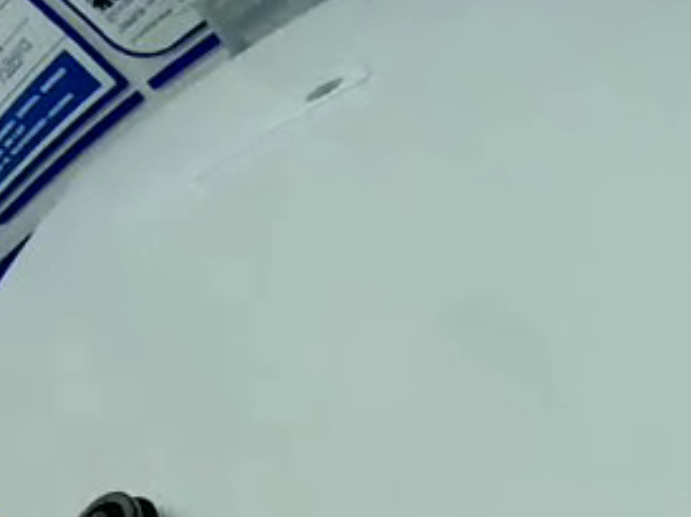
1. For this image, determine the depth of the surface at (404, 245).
Approx. 23.7 cm.
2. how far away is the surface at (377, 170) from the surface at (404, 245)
Approx. 8.2 cm.
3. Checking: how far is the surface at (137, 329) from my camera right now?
Approx. 32.1 cm.
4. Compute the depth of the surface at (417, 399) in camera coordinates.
Approx. 16.8 cm.
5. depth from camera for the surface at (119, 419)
Approx. 24.9 cm.
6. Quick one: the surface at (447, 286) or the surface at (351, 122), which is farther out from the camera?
The surface at (351, 122).
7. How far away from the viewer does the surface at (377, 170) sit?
Approx. 30.6 cm.
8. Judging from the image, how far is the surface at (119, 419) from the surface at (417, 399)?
Approx. 16.7 cm.
